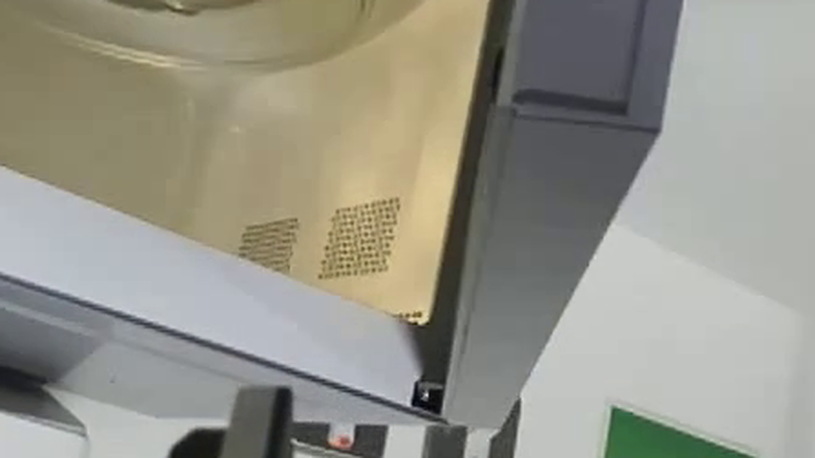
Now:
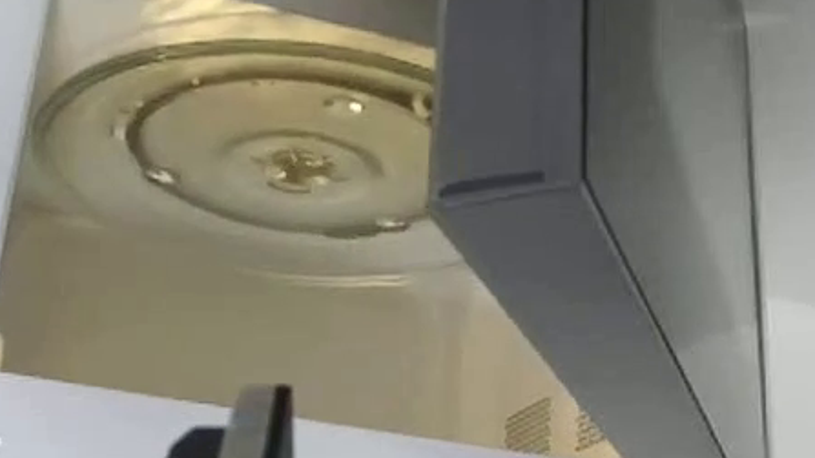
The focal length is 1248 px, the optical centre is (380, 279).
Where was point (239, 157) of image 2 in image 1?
out of view
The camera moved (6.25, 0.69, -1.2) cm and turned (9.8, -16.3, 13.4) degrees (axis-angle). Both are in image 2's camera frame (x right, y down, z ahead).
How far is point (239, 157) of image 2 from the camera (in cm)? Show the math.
Same point in image 1: out of view, so can't triangulate
Depth by eye ~ 64.8 cm
